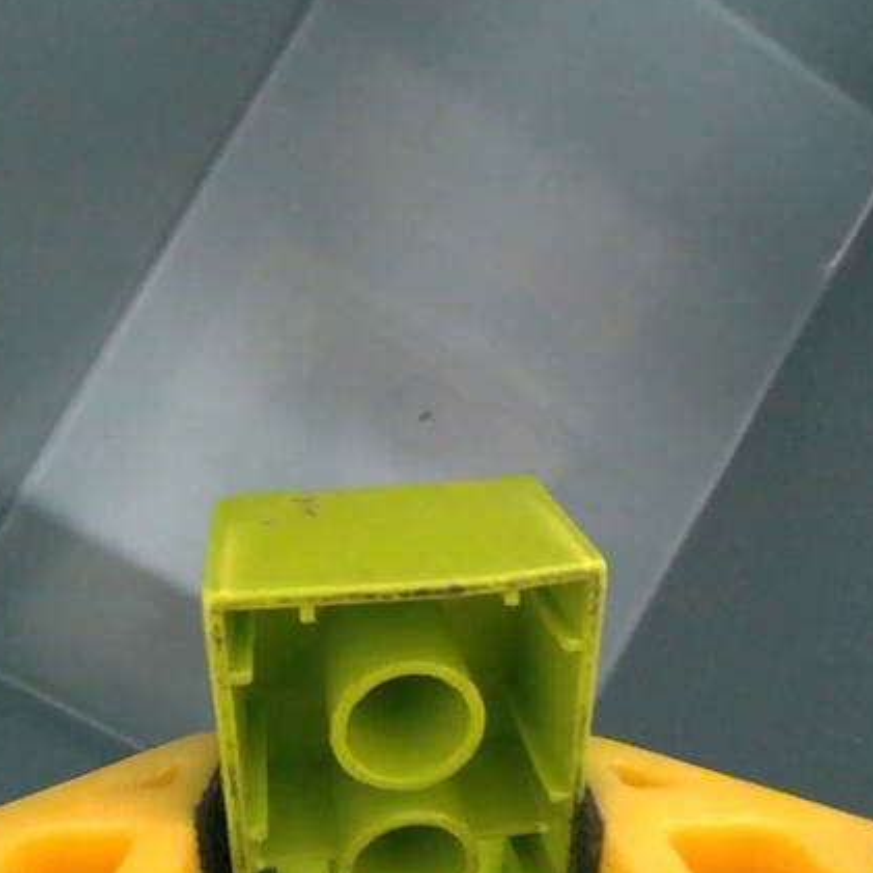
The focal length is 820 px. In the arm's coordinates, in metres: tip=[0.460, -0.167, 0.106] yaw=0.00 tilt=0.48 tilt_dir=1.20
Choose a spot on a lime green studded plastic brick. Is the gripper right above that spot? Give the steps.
Lime green studded plastic brick: at (405, 633)
Spot straight below the gripper: (397, 779)
Error right in the picture ≈ -0.004 m
Error up in the picture ≈ 0.022 m
Picture right, in the arm's axes = (cos(yaw), sin(yaw)) = (cos(0.00), sin(0.00)) = (1.000, 0.000)
Picture up, in the arm's axes = (-sin(yaw), cos(yaw)) = (0.000, 1.000)
Move = error right · picture right + error up · picture up = -0.004 · (1.000, 0.000) + 0.022 · (0.000, 1.000) = (-0.004, 0.022) m
Goal = tip + move = (0.460, -0.167) + (-0.004, 0.022) = (0.456, -0.145) m
Length of the move = √((-0.004)² + 0.022²) = 0.022 m
Lined up (within 0.02 m)? 0.022 ≥ 0.02, so no
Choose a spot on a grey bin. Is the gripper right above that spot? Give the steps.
Grey bin: at (722, 328)
Spot straight below the gripper: (397, 779)
Error right in the picture ≈ 0.089 m
Error up in the picture ≈ 0.066 m
Picture right, in the arm's axes = (cos(yaw), sin(yaw)) = (cos(0.00), sin(0.00)) = (1.000, 0.000)
Picture up, in the arm's axes = (-sin(yaw), cos(yaw)) = (0.000, 1.000)
Move = error right · picture right + error up · picture up = 0.089 · (1.000, 0.000) + 0.066 · (0.000, 1.000) = (0.089, 0.066) m
Goal = tip + move = (0.460, -0.167) + (0.089, 0.066) = (0.549, -0.101) m
Length of the move = √(0.089² + 0.066²) = 0.111 m
Lined up (within 0.02 m)? 0.111 ≥ 0.02, so no
